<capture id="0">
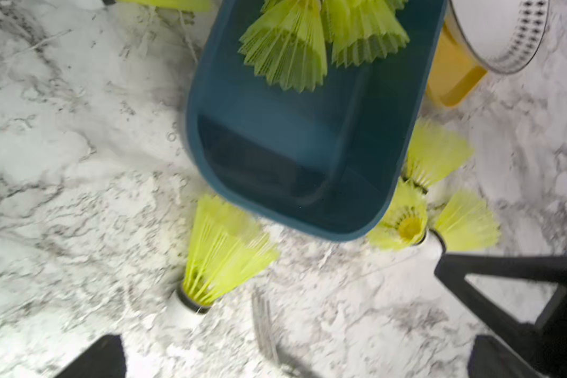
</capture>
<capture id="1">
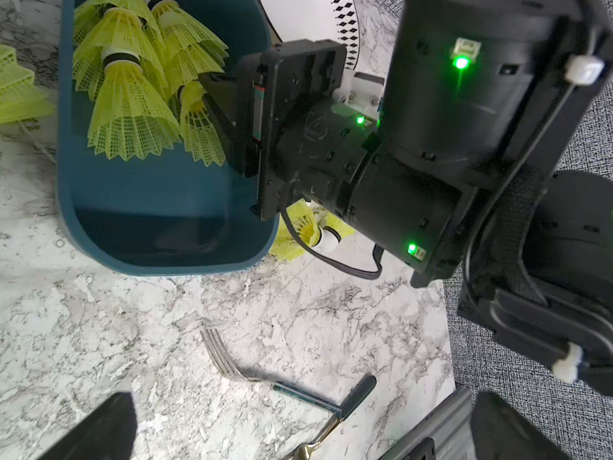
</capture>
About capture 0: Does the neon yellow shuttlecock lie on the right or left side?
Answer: Right.
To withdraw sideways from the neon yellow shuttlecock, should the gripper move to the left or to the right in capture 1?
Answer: Right.
